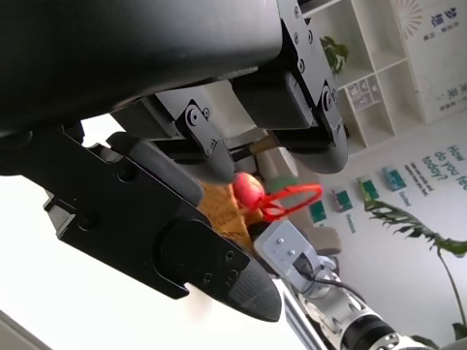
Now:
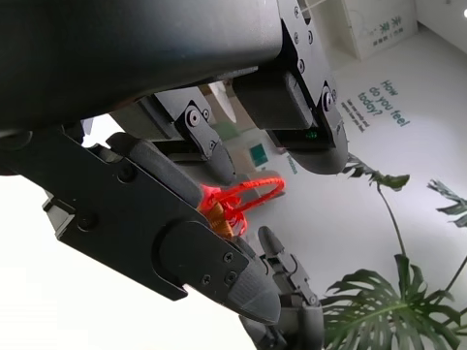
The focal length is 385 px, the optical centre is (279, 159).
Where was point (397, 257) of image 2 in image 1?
[456, 326]
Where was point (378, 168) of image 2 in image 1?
[438, 230]
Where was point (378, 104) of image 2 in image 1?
[443, 168]
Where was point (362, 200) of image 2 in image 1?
[421, 264]
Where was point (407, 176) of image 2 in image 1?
out of view
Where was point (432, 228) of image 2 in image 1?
out of view
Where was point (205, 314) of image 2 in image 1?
[247, 333]
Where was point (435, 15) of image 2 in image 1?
out of view
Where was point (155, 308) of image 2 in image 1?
[202, 310]
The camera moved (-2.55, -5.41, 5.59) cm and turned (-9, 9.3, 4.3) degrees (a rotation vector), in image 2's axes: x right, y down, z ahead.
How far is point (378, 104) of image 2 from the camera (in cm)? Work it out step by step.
Same point in image 1: (443, 168)
Lens distortion: small
Corrected for the turn = (443, 168) rotated by (9, -9.3, -4.3) degrees = (373, 99)
Shift in x = 373 − 378 = -5 px, too small to triangulate
Estimated depth ≈ 359.7 cm
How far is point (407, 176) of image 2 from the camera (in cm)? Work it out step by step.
Same point in image 1: out of view, so can't triangulate
Estimated depth ≈ 211.5 cm
